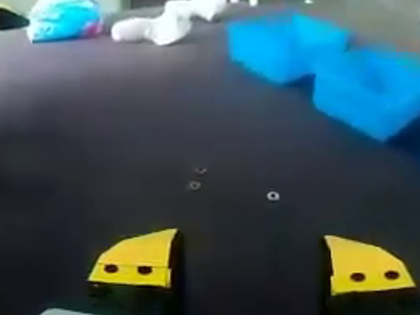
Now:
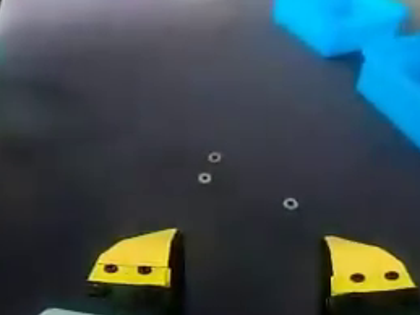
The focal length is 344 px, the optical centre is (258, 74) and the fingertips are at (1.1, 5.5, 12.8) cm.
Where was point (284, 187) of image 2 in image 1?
[266, 185]
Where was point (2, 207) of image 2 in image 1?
[9, 236]
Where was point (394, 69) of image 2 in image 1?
[346, 80]
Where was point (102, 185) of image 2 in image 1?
[101, 205]
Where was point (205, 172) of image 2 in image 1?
[194, 181]
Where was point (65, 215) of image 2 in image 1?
[70, 234]
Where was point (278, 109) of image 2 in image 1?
[247, 128]
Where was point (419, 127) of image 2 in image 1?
[375, 124]
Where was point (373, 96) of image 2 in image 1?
[330, 108]
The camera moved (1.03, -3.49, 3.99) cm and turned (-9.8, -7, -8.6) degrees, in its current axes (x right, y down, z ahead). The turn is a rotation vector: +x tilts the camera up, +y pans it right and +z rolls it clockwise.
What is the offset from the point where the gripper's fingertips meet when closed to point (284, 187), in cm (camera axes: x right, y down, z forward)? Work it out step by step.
Same point in image 1: (266, 185)
Lens distortion: small
With the camera's turn undone = (266, 185) rotated by (9.8, 7, 8.6) degrees = (295, 127)
Shift in y = 127 − 187 = -60 px
Pixels from centre = 127 − 74 = 53 px
Depth = (focal length × move down − pixels from centre × move ahead) / shift = (344 × (-3.49) − 53 × 3.99) / (-60) = (-1200.56 − 211.47) / (-60) = -1412.03 / (-60) = 23.5 cm
Right of the camera ≈ 1.9 cm
Down from the camera ≈ 8.1 cm
Offset = (right, down, depth) − fingertips = (1.9, 8.1, 23.5) − (1.1, 5.5, 12.8) = (0.8, 2.6, 10.7) cm
Between the fingers? no
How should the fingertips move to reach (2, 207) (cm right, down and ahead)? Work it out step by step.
Same point in image 1: (9, 236)
Lens distortion: large, but it mostly cancels out here
With the camera's turn undone = (9, 236) rotated by (9.8, 7, 8.6) degrees = (64, 129)
Shift in y = 129 − 207 = -78 px
Pixels from centre = 129 − 74 = 55 px
Depth = (focal length × move down − pixels from centre × move ahead) / shift = (344 × (-3.49) − 55 × 3.99) / (-78) = (-1200.56 − 219.45) / (-78) = -1420.01 / (-78) = 18.2 cm
Right of the camera ≈ -18.3 cm
Down from the camera ≈ 9.5 cm
Offset = (right, down, depth) − fingertips = (-18.3, 9.5, 18.2) − (1.1, 5.5, 12.8) = (-19.4, 4.0, 5.4) cm
Between the fingers? no
